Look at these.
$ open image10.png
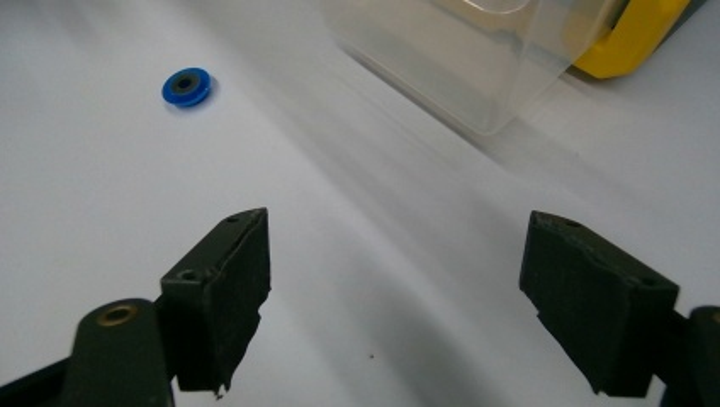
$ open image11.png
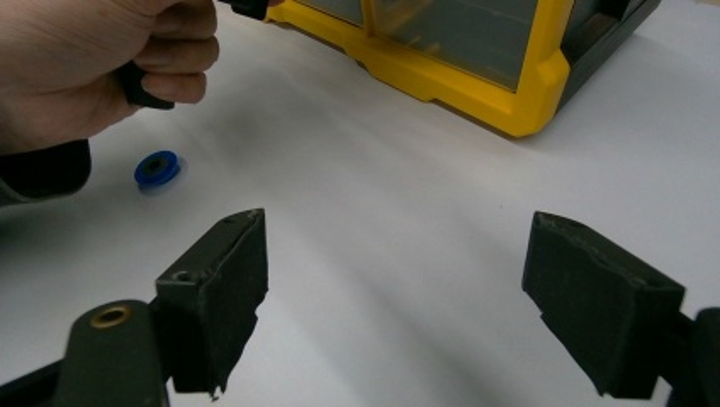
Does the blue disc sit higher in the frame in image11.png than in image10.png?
no

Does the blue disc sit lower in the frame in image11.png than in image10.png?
yes

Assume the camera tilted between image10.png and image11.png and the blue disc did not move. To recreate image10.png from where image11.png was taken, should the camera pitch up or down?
down

